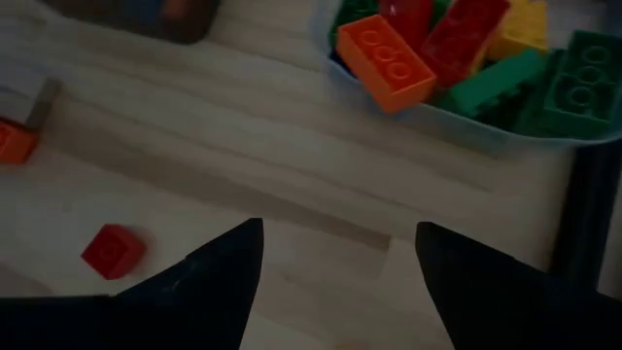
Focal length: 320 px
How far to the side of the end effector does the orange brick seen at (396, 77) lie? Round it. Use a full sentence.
For the fingers to line up with the orange brick seen at (396, 77), the hand should shift 4 centimeters right.

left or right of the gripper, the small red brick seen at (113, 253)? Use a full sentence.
With the gripper as reference, the small red brick seen at (113, 253) sits to the left.

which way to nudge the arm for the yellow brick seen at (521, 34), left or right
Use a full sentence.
To grasp the yellow brick seen at (521, 34), the jaws have to slide right.

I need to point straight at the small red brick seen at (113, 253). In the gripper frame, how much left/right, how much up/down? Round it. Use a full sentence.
It's 17 centimeters left and 9 centimeters down in the gripper's frame.

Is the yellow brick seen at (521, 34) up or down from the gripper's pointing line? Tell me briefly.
Go up.

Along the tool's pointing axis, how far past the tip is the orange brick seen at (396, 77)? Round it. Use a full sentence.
The axial distance from the jaws to the orange brick seen at (396, 77) is 10 centimeters.

